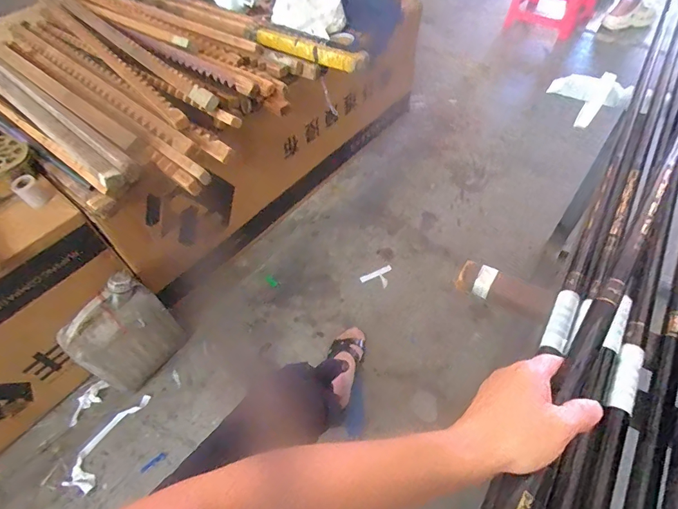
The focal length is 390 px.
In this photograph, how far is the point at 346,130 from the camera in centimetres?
133.0

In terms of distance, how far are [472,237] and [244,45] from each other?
0.859 m

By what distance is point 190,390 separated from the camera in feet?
3.176

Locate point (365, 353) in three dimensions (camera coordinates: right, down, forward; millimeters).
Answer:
(67, 255, 1018)

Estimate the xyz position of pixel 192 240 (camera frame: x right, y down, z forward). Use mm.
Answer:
(-393, -37, 1041)

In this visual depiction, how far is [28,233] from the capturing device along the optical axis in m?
0.727

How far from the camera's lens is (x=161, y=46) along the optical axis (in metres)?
0.945

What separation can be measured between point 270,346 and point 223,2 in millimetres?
1050

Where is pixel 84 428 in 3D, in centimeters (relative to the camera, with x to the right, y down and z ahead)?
(-61.4, 41.9, 92.8)

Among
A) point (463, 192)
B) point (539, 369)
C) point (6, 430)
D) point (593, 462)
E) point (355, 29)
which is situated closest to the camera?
point (539, 369)

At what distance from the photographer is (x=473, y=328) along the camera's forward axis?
105.9 cm

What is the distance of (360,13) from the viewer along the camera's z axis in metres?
1.192

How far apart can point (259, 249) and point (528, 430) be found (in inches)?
41.29

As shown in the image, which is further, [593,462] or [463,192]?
[463,192]

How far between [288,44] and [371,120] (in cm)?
45.8

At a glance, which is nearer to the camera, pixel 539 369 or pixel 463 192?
pixel 539 369

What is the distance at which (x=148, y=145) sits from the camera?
751 millimetres

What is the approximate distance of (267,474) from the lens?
29.0 centimetres

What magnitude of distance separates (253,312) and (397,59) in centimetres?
90.8

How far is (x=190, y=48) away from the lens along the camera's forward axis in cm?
95.7

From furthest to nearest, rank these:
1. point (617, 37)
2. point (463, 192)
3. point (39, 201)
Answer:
point (617, 37)
point (463, 192)
point (39, 201)

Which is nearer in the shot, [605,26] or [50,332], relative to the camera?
[50,332]

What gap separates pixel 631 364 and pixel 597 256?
145mm
